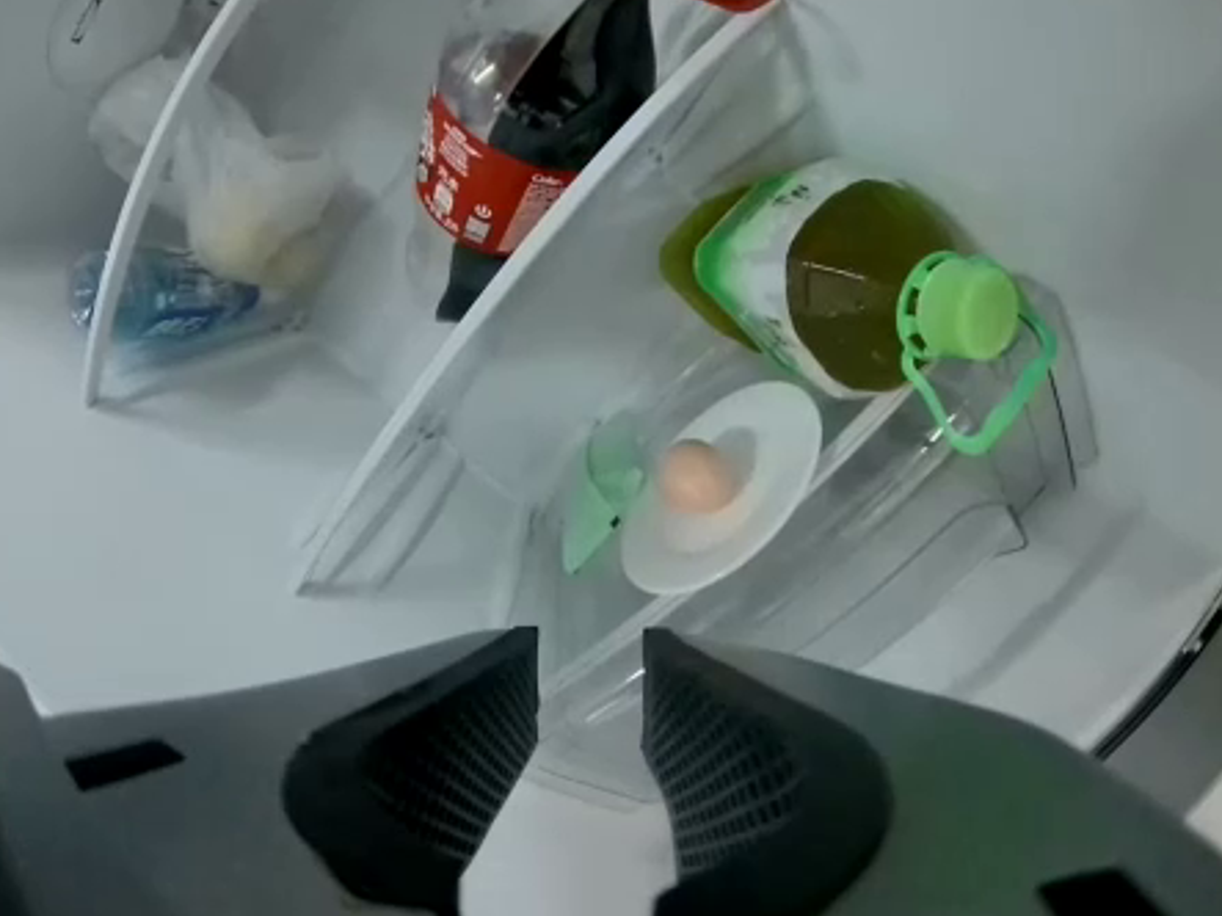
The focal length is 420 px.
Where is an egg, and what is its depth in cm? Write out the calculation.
Pixel: (696, 478)
Endpoints: (667, 452), (722, 507)
Size in pixels = √((722 - 667)² + (507 - 452)²) = 78 px
True size ≈ 4.4 cm
Distance from the camera = focal length · true size / size in pixels = 420 · 4.4 / 78 = 23.7 cm
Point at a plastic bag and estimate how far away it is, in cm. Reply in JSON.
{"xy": [246, 194], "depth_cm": 23.8}
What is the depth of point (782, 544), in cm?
20.4
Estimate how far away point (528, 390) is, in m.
0.472
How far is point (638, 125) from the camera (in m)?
0.140
